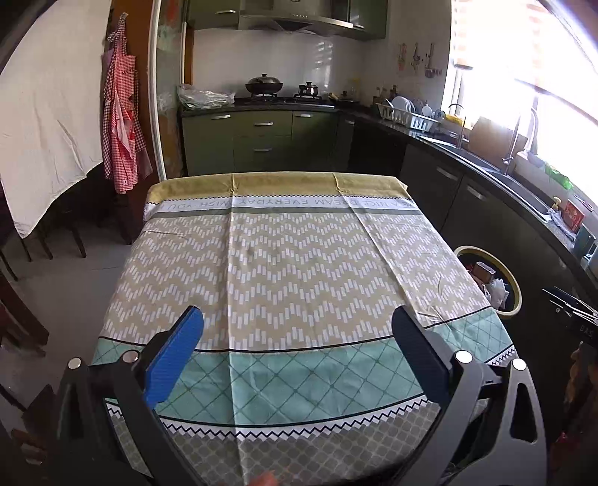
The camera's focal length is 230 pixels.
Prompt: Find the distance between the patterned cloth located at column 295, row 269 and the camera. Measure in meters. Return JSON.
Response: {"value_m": 0.325}

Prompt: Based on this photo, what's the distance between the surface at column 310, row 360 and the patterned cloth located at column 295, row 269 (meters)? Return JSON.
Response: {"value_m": 0.136}

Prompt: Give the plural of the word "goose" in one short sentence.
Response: The plural of "goose" is "geese".

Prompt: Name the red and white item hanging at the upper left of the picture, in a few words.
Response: A checked apron

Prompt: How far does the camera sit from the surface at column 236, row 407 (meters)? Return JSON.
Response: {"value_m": 0.174}

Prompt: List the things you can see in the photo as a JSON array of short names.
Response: ["table", "patterned tablecloth", "gripper jaws", "green cabinets", "stove", "pots", "range hood", "dish rack", "sink", "faucets", "window", "bin", "red checked apron", "white cloth"]

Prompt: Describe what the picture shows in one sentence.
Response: Two dark gripper jaws reach over a table covered with a patterned cloth in a kitchen with green cabinets, a stove and a sink by a bright window.

